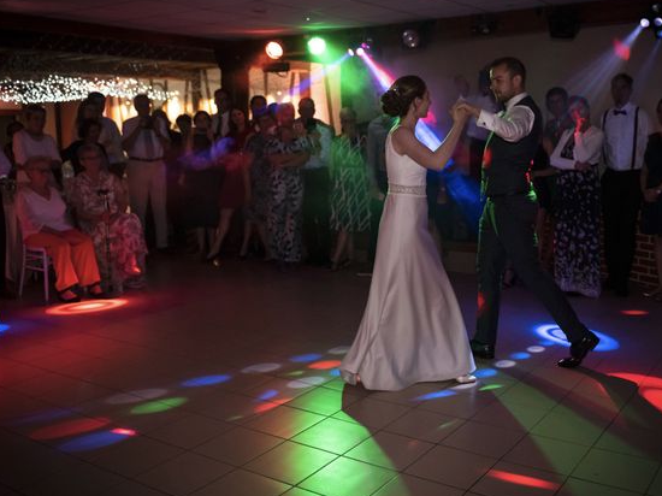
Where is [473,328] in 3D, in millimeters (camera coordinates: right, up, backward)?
(1004, -564, -5026)

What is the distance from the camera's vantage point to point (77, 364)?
4.32 metres

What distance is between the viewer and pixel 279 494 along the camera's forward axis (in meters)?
2.66

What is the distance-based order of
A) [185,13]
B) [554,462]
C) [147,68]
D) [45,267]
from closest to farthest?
[554,462] < [45,267] < [185,13] < [147,68]

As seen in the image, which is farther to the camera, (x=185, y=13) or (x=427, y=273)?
(x=185, y=13)

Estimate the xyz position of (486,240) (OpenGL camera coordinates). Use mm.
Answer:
(909, 46, -4168)

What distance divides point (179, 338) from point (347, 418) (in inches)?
71.7

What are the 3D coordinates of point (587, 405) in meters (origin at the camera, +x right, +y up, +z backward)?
(1.27, -0.77, -3.51)

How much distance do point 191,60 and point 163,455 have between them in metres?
7.79

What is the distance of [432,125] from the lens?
878cm

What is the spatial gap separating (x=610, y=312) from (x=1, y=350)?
4306mm

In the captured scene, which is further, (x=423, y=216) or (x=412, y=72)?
(x=412, y=72)

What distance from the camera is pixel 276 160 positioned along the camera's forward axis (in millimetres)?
7119

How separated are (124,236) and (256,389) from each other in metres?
3.02

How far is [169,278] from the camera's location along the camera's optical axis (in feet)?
22.7

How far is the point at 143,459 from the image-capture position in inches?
118

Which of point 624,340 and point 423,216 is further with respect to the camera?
point 624,340

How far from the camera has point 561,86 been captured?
756 cm

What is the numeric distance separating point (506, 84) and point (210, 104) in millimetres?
10178

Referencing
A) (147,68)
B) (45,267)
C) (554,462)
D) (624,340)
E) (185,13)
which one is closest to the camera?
(554,462)

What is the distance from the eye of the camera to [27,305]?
592 cm

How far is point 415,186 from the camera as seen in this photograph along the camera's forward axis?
3.74m

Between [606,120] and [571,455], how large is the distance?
12.7 feet
